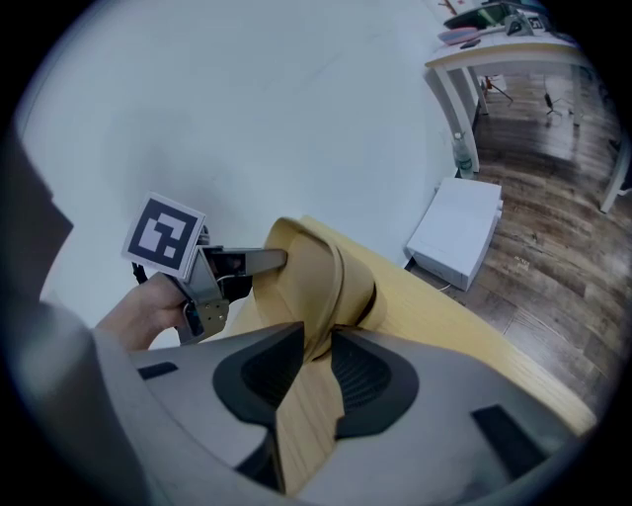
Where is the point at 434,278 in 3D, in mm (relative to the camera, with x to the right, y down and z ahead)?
(612, 145, 647)

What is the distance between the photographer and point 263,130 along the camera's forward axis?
0.948ft

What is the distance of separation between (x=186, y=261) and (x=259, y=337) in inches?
4.03

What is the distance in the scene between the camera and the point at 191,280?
0.381 feet

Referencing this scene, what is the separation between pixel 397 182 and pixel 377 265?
1.631ft

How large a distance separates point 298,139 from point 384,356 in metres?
0.437

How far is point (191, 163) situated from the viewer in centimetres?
25.3

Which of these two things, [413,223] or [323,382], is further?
[413,223]

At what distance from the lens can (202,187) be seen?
0.937 ft

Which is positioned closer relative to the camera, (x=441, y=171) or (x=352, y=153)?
(x=352, y=153)

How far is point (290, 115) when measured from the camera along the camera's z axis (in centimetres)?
29.4

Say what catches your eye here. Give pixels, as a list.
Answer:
- container [322,267]

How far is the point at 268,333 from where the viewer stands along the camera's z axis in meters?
0.083

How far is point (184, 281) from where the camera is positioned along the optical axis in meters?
0.110

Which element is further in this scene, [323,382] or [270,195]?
[270,195]

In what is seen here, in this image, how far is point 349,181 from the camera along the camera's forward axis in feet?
1.398

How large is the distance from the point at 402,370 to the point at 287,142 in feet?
1.430

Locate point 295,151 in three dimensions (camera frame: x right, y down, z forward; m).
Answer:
(-0.053, -0.254, 0.338)
